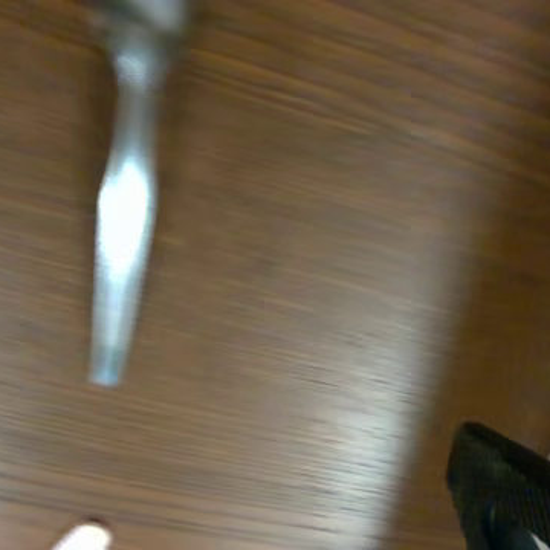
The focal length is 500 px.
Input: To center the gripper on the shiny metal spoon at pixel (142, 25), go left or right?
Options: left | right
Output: left
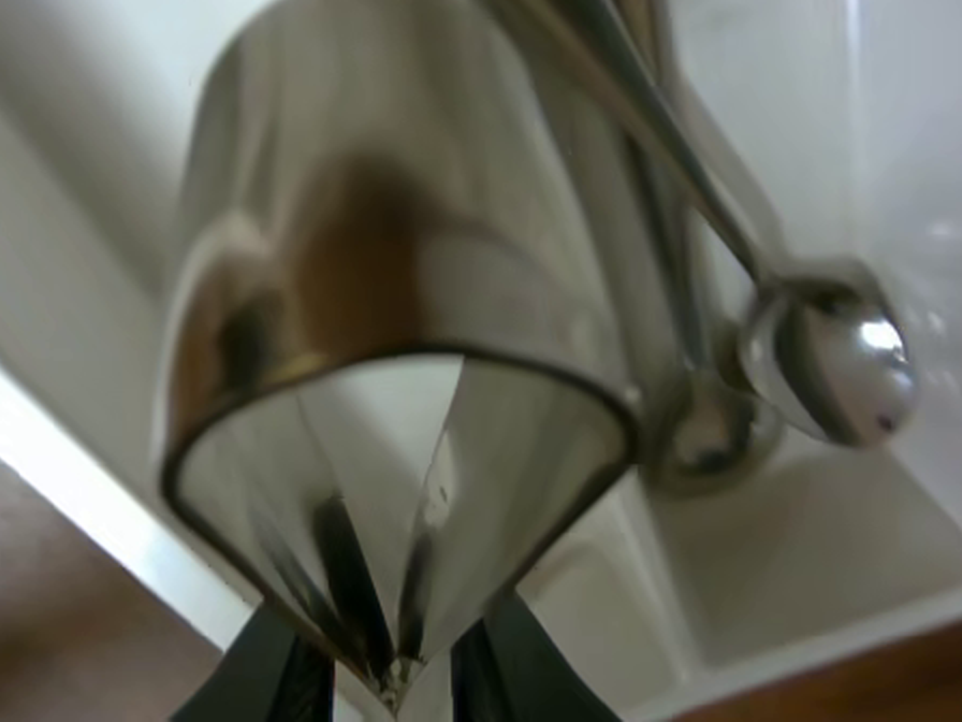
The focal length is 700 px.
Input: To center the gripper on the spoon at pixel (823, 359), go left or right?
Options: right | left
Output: right
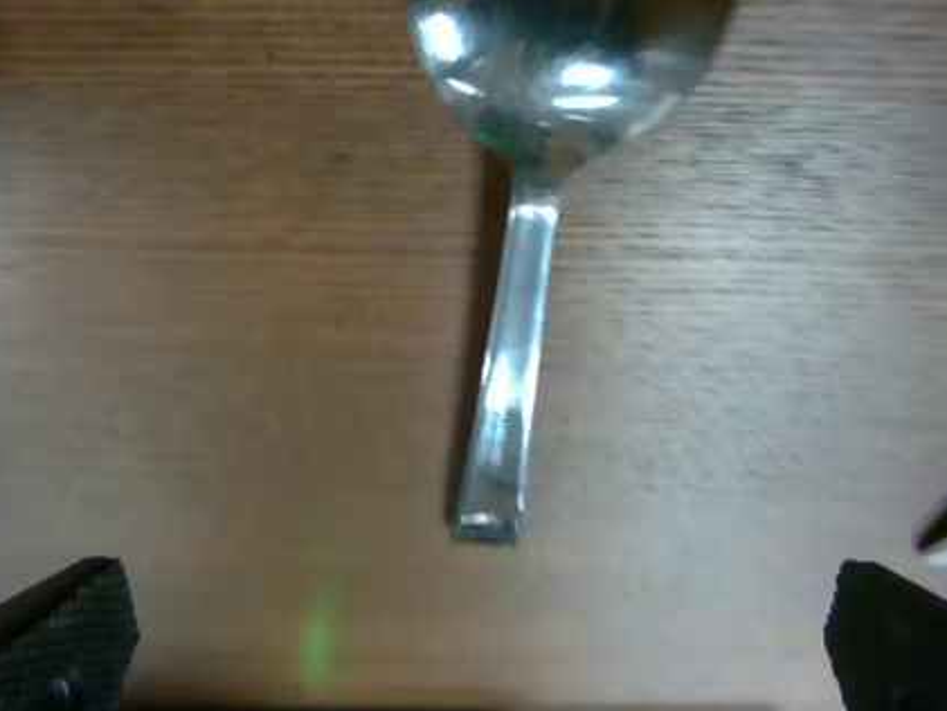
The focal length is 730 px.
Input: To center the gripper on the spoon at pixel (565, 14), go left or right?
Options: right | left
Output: right
